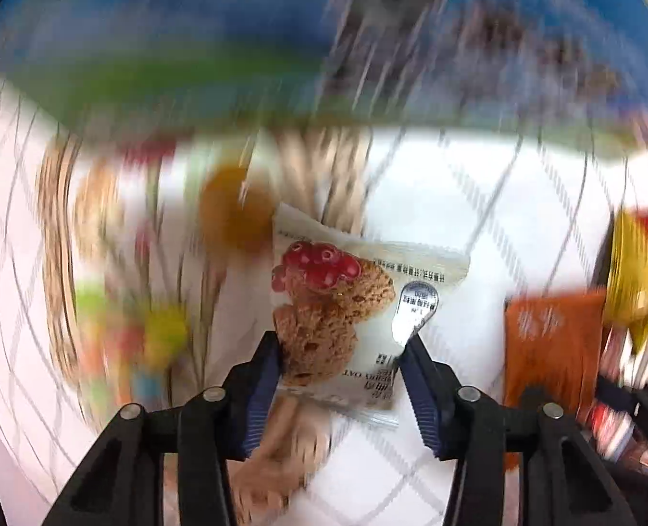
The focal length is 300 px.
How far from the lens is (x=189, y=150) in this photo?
0.121m

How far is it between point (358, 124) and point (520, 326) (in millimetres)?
123

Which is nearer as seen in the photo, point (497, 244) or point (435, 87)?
point (435, 87)

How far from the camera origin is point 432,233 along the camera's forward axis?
124 millimetres

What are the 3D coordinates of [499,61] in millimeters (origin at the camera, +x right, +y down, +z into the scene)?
(55, -65, 66)

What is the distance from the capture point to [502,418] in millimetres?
60

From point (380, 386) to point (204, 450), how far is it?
72 mm

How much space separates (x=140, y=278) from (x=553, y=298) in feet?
0.686

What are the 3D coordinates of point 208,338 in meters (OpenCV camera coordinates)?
(-0.055, 0.036, 0.130)

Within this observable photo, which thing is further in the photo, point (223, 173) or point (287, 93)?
point (223, 173)

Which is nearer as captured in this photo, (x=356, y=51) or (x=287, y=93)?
(x=356, y=51)

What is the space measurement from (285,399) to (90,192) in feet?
0.487

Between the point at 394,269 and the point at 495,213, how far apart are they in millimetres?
66

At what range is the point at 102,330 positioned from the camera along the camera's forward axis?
124 millimetres

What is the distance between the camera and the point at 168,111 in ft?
0.293

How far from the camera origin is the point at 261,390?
0.086 metres

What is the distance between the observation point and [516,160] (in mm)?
122

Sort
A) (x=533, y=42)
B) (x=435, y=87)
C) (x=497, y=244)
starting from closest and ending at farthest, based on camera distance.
(x=533, y=42) < (x=435, y=87) < (x=497, y=244)

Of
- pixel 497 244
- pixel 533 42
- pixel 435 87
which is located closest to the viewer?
pixel 533 42

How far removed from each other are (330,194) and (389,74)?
0.058 m

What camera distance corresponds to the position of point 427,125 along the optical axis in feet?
0.389

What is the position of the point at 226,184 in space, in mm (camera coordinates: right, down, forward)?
(-44, -35, 124)

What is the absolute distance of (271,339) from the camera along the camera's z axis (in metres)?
0.107
